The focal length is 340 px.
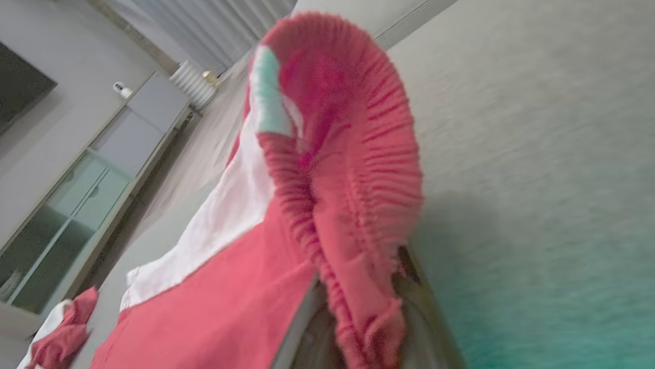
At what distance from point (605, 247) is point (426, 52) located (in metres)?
0.177

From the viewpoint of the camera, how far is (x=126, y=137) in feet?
8.180

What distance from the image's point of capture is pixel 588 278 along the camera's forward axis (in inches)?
3.22

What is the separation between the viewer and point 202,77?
337.7 centimetres

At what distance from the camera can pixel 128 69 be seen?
317.1cm

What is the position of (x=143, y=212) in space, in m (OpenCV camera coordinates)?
(-1.211, 0.187, 2.404)

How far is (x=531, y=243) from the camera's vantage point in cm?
9.7

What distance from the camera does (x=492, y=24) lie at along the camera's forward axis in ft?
0.619

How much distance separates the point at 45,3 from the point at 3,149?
1.322 metres

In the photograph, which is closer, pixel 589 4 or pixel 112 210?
pixel 589 4

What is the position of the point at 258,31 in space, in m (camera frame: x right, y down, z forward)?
(-0.684, -1.531, 3.638)

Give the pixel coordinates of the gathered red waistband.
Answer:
(345, 159)

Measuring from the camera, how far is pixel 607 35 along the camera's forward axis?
124 mm

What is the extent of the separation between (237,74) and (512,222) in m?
3.447

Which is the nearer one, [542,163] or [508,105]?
[542,163]

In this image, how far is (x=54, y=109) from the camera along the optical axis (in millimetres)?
2549

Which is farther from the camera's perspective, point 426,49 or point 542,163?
point 426,49

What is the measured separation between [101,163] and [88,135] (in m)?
0.530
